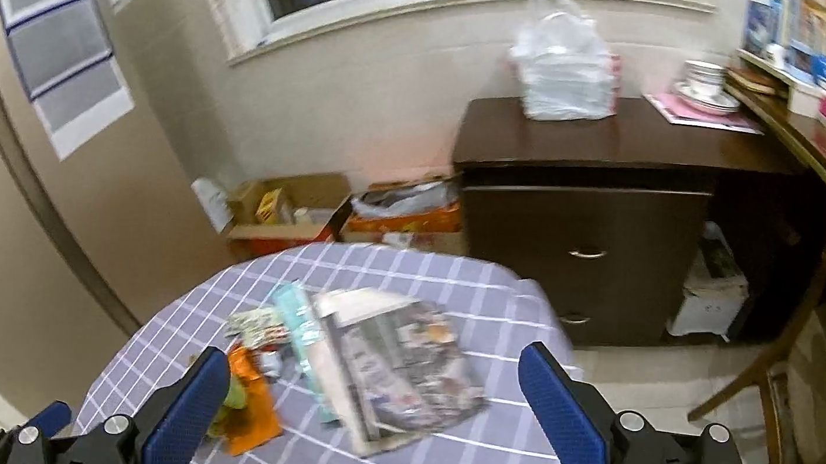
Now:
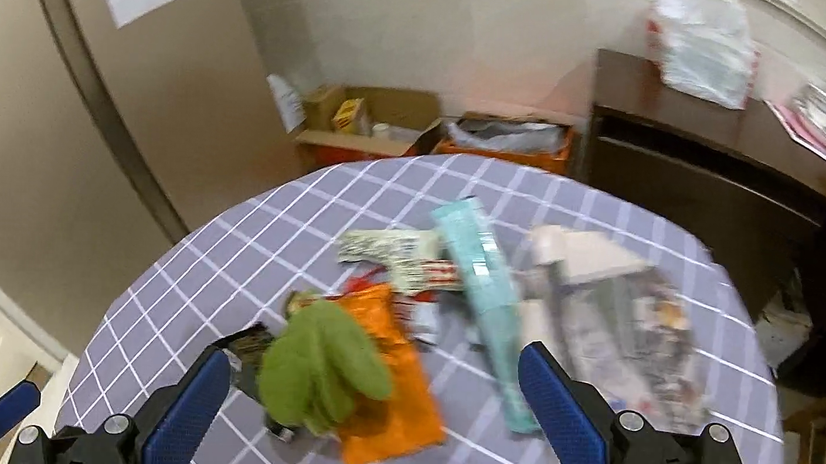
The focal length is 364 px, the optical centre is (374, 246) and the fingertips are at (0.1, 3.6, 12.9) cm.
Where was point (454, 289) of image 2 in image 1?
[287, 341]
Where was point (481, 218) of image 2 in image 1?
[300, 294]
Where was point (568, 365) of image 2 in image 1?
[348, 378]
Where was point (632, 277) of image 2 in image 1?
[394, 313]
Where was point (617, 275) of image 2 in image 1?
[380, 314]
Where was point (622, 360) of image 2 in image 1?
[391, 370]
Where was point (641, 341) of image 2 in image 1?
[407, 356]
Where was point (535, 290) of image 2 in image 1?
[322, 334]
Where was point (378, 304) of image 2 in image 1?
[240, 357]
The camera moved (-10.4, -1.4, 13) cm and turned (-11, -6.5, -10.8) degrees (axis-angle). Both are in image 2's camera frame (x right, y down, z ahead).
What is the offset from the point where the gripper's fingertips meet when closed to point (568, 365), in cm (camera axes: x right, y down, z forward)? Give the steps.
Match in image 1: (348, 378)
Lens distortion: too large to triangulate
Depth: about 16.2 cm
Right of the camera: about 10.1 cm
Down from the camera: about 6.2 cm
From the fingertips = (right, down, depth) - fingertips = (10.1, 6.2, 16.2) - (0.1, 3.6, 12.9) = (10.0, 2.6, 3.3) cm
Between the fingers? no
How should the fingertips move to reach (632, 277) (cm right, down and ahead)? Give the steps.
Match in image 1: (394, 313)
Lens distortion: too large to triangulate
Depth: about 17.0 cm
Right of the camera: about 14.8 cm
Down from the camera: about 1.8 cm
From the fingertips = (right, down, depth) - fingertips = (14.8, 1.8, 17.0) - (0.1, 3.6, 12.9) = (14.7, -1.8, 4.1) cm
Between the fingers? no
